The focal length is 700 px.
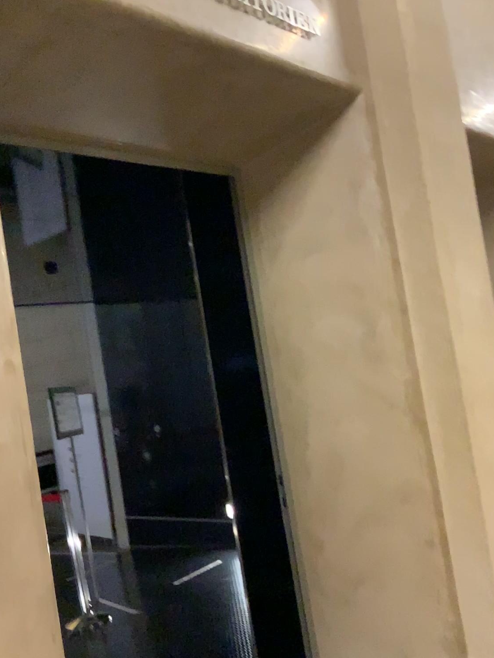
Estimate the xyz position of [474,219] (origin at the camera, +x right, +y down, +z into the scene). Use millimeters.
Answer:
(1062, -509, 3277)

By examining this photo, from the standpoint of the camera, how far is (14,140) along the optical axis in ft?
7.80

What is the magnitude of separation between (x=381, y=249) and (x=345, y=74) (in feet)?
2.45

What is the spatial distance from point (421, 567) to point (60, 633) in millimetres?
1835

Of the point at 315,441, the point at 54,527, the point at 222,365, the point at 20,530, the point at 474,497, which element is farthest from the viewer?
the point at 222,365

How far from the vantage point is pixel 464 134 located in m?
3.83

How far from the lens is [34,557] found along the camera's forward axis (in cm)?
154

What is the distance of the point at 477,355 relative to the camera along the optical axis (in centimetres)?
300

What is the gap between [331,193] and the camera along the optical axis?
3080mm

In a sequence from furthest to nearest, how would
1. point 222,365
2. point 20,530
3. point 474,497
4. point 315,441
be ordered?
point 222,365 → point 315,441 → point 474,497 → point 20,530

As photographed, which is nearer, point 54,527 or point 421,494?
point 54,527

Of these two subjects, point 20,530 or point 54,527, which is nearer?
point 20,530

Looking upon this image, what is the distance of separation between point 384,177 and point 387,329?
0.66 metres

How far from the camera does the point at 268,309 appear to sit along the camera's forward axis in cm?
323

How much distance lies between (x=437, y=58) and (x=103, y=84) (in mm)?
1668

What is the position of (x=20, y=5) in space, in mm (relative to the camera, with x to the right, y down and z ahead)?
(-593, -849, 1827)

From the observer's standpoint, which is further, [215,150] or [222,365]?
[222,365]

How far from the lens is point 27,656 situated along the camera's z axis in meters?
1.50

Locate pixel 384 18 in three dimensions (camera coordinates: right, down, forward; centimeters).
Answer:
(60, -136, 305)

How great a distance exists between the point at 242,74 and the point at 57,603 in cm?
183

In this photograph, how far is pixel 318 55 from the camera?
278 cm

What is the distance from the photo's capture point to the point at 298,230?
10.4 ft

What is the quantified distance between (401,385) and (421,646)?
1106mm
